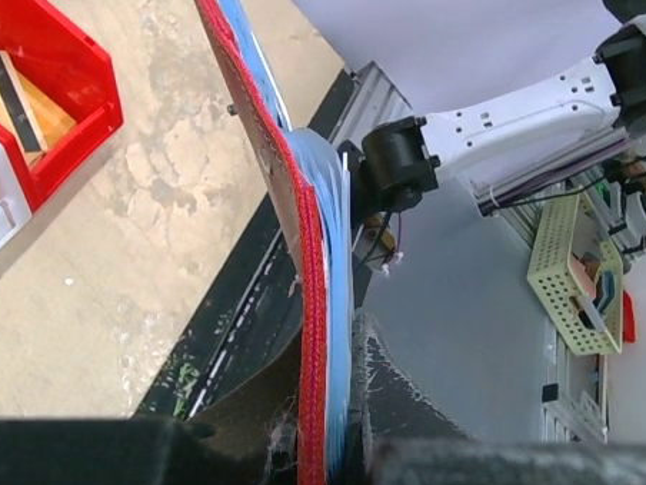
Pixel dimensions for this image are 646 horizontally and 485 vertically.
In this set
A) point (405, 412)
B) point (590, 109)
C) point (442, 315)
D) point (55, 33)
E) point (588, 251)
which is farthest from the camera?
point (588, 251)

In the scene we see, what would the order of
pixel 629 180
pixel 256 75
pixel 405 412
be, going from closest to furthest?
pixel 405 412
pixel 256 75
pixel 629 180

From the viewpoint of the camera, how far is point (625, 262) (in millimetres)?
1452

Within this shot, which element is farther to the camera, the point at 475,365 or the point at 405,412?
the point at 475,365

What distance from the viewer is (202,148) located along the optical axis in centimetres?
57.5

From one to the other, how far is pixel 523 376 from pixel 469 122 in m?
0.463

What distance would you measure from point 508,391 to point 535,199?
1.060 feet

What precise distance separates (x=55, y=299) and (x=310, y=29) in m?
0.534

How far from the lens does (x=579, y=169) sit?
0.830 m

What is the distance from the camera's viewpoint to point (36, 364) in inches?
15.85

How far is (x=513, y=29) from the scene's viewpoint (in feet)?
2.455

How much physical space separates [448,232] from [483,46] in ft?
0.907

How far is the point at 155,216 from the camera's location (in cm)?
50.9

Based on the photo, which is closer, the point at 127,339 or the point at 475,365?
the point at 127,339

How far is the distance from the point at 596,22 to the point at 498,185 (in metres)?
0.304

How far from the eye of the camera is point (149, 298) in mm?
477

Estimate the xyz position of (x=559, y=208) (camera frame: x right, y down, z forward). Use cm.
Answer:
(47.2, -6.8, 106.8)

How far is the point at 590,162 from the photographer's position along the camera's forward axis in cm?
81.6

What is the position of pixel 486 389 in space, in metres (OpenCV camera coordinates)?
(0.227, 0.203, 0.753)

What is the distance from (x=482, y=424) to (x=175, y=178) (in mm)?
494

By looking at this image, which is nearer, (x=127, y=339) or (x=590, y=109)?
(x=127, y=339)

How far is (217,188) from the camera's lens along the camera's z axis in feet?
1.869

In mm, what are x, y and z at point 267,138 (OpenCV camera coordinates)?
(-10, -19, 104)
